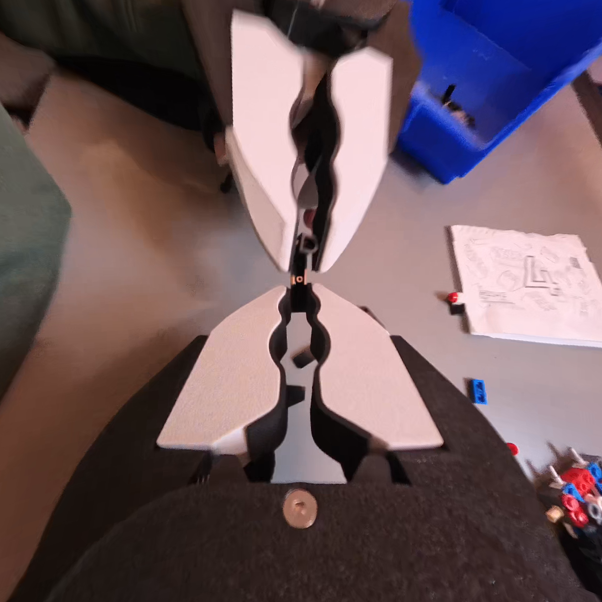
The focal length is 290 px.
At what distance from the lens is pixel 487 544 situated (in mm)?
45

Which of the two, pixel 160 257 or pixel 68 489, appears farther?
pixel 160 257

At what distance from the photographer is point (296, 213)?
11.1 cm

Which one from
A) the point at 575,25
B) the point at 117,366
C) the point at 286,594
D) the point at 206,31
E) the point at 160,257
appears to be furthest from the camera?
the point at 575,25

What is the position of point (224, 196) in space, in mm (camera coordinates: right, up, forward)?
(-57, 79, 217)

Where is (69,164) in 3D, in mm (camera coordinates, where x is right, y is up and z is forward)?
(-161, 96, 202)

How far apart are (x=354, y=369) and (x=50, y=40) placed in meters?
0.32

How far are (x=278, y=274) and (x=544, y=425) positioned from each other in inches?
8.34

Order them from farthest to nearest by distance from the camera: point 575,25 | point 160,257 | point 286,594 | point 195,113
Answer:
point 575,25, point 195,113, point 160,257, point 286,594

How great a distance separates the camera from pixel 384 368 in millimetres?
82

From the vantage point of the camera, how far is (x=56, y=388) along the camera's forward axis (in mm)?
151

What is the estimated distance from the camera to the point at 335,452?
0.239 feet

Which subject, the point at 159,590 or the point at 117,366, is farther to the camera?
the point at 117,366

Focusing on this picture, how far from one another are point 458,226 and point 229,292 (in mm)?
198

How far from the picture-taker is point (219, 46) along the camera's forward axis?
105 mm

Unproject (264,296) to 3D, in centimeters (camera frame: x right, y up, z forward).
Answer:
(-1.5, 0.2, 11.7)

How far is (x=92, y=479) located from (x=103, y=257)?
164 mm

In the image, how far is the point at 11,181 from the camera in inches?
5.91

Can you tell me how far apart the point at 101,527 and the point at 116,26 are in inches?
10.83

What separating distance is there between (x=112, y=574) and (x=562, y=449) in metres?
0.26

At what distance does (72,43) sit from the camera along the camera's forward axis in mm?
212

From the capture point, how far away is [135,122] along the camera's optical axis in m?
0.23
